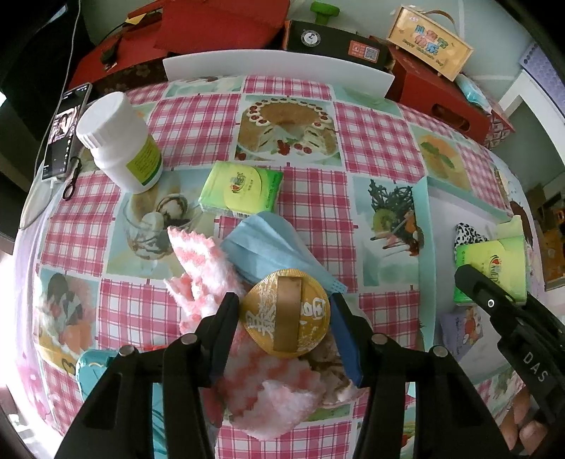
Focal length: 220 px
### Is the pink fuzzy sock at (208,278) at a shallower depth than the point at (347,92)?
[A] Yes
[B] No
A

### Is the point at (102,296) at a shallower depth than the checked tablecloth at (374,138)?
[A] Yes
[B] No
A

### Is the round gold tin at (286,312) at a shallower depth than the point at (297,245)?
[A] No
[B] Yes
B

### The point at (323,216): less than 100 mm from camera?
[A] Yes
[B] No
B

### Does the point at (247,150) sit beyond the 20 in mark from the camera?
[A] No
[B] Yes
A

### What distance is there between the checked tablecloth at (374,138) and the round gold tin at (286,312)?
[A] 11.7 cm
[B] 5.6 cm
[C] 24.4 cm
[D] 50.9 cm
C

